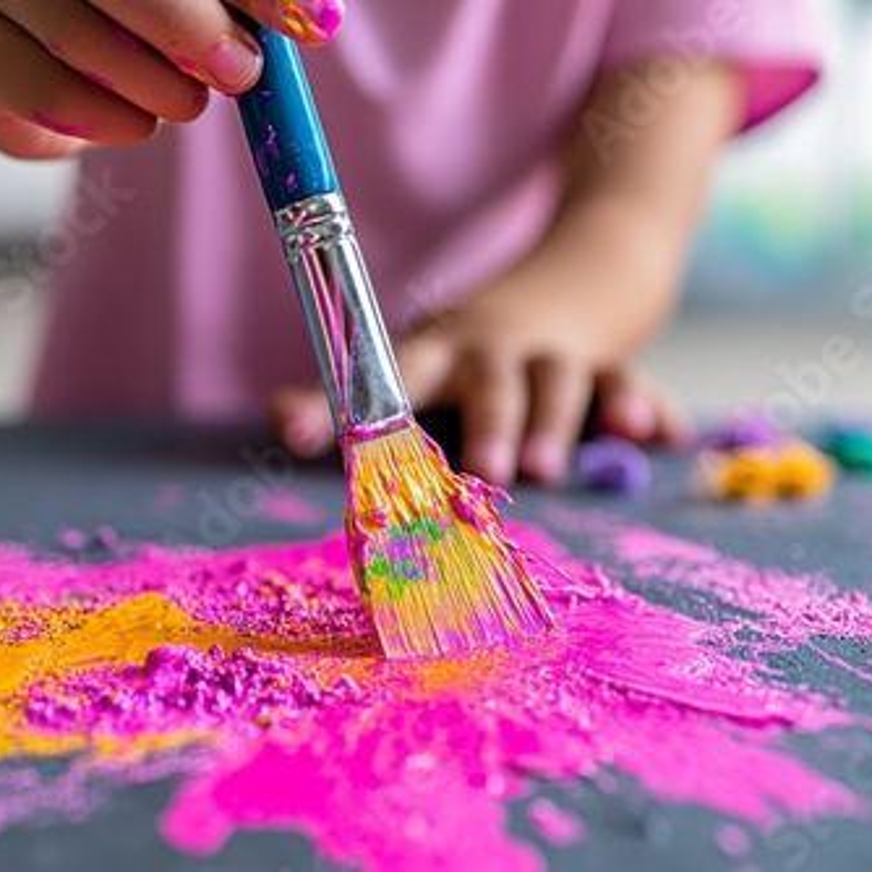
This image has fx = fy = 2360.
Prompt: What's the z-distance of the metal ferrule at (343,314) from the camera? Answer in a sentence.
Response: Seen from the camera, the metal ferrule at (343,314) lies at a depth of 18.3 inches.

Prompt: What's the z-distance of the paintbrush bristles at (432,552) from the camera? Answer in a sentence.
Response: Seen from the camera, the paintbrush bristles at (432,552) lies at a depth of 18.2 inches.

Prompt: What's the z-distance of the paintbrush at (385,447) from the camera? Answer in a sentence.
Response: Seen from the camera, the paintbrush at (385,447) lies at a depth of 18.5 inches.

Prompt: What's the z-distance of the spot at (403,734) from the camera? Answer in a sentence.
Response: Seen from the camera, the spot at (403,734) lies at a depth of 16.2 inches.

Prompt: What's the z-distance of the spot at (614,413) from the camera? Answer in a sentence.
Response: Seen from the camera, the spot at (614,413) lies at a depth of 26.2 inches.

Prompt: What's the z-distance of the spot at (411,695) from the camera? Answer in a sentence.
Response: Seen from the camera, the spot at (411,695) lies at a depth of 16.8 inches.

